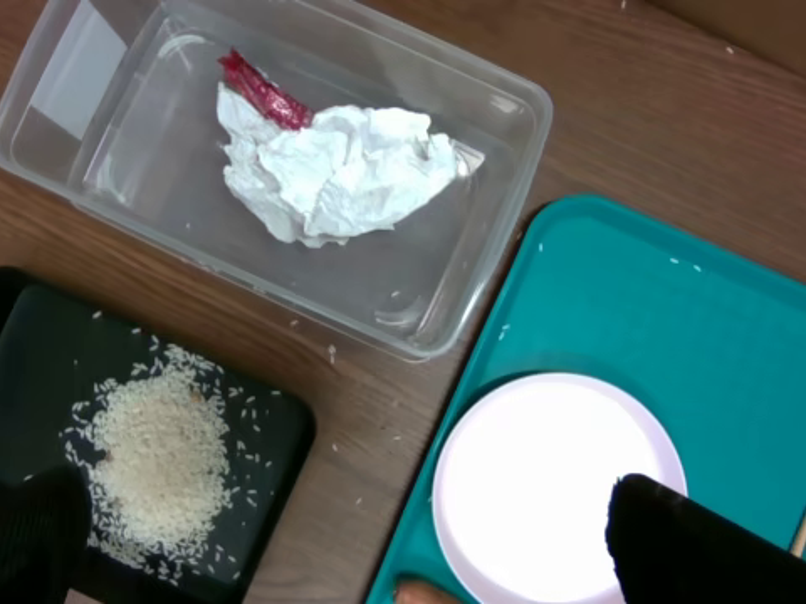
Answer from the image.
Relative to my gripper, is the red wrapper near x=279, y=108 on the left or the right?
Left
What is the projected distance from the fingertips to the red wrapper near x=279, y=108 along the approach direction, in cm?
34.2 centimeters
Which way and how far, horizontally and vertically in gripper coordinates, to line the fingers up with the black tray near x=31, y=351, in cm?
Left 25.0 centimeters, then down 14.8 centimeters
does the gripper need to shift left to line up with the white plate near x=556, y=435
No
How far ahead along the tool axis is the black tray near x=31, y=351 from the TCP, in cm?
29.2 centimeters
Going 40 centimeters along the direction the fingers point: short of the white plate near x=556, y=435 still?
No
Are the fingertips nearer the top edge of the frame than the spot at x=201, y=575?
Yes
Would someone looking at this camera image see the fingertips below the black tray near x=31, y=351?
Yes
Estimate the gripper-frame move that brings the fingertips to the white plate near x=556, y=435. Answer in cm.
Right 15.7 centimeters, then down 20.2 centimeters, then forward 25.9 centimeters
